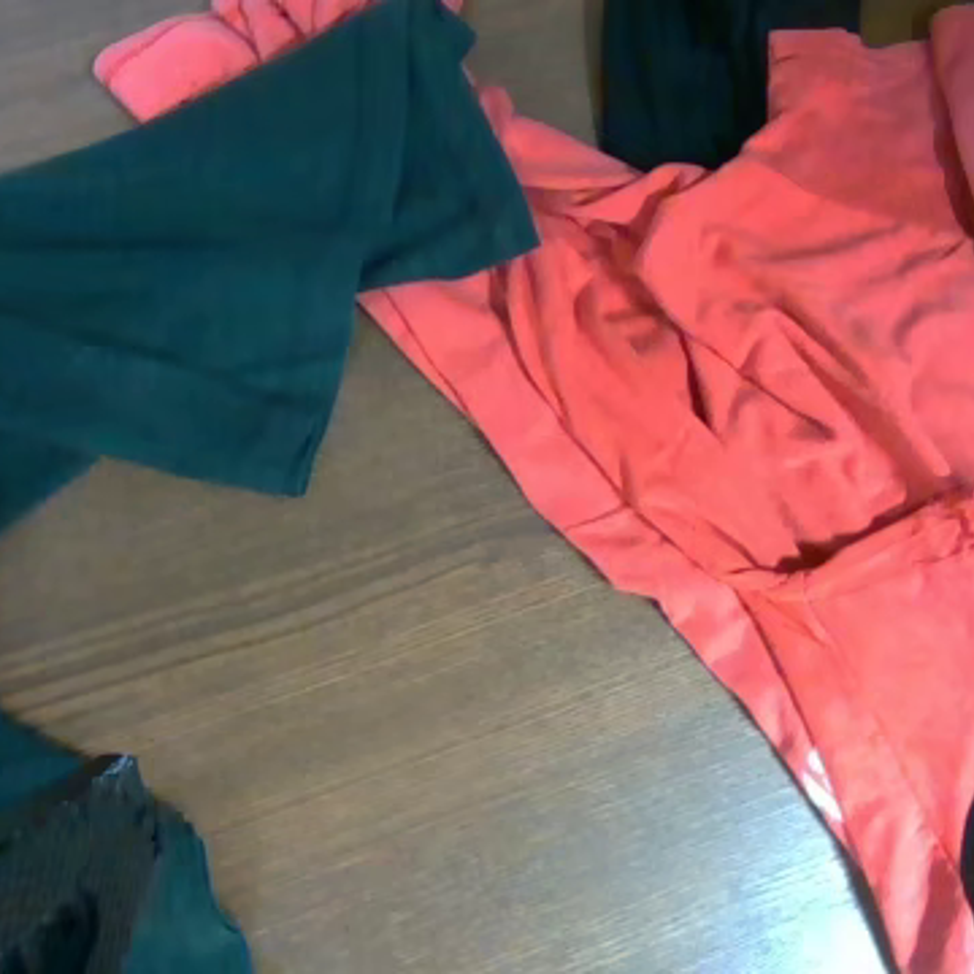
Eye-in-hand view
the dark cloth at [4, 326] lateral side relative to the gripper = Left
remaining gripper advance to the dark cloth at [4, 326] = 0.32m
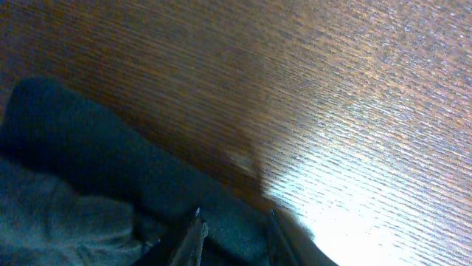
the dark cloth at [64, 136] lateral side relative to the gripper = Left
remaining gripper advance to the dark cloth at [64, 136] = 0.02m
